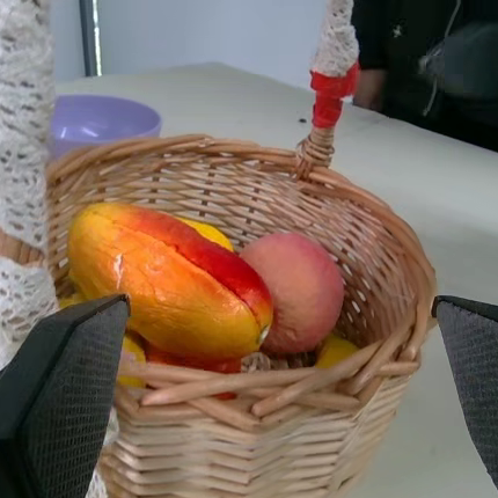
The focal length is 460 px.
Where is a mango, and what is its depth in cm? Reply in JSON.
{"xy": [200, 304], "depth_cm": 17.6}
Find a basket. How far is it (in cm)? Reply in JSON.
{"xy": [206, 474], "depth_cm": 13.8}
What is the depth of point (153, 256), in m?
0.18
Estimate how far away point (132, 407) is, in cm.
12.3
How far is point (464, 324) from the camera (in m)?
0.09
